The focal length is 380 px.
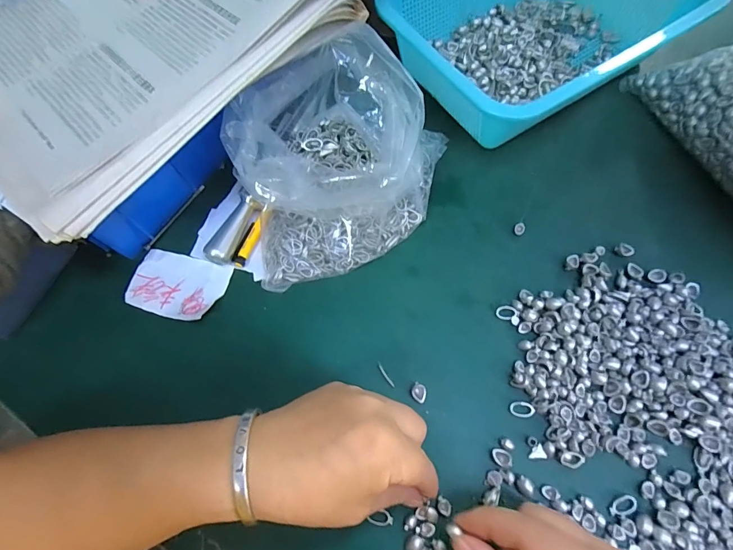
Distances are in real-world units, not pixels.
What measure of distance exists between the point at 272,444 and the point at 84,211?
0.569ft

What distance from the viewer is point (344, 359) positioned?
288 millimetres

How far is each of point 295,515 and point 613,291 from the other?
0.889ft

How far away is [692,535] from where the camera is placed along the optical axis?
234mm

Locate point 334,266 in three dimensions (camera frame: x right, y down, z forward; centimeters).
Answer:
(-2.6, -0.7, 31.0)

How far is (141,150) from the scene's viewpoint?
236mm

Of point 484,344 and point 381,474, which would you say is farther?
point 484,344

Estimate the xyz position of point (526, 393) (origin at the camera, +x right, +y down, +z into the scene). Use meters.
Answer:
(0.114, 0.084, 0.272)

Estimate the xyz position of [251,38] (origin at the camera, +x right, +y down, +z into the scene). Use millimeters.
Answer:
(-76, -156, 254)

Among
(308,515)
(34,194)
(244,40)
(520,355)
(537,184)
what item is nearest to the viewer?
(308,515)

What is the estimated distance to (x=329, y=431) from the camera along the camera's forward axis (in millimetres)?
202

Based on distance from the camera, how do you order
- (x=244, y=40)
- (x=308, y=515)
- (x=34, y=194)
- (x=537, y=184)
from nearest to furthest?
(x=308, y=515) → (x=34, y=194) → (x=244, y=40) → (x=537, y=184)

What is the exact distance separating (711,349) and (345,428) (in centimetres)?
26.9

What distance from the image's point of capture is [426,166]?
0.335 metres

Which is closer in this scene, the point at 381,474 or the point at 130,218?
the point at 381,474

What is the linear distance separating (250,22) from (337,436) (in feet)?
0.882

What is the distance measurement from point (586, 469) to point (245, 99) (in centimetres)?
35.8

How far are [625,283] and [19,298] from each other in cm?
45.6

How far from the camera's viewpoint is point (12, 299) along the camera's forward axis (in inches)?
10.74

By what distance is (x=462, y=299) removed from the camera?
0.299 metres

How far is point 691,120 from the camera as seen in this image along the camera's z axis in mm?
330

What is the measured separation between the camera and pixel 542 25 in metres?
0.402

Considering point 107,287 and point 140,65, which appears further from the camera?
point 107,287
